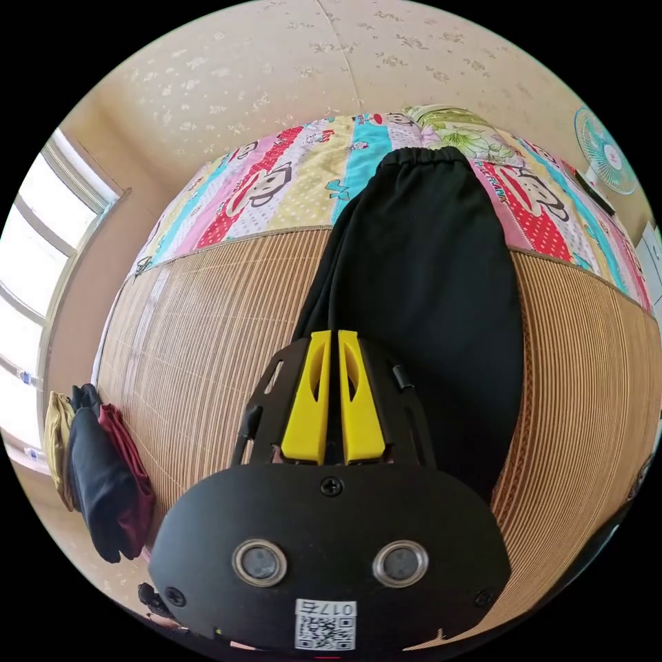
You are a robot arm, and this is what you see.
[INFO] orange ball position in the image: orange ball not found
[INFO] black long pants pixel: (420, 276)
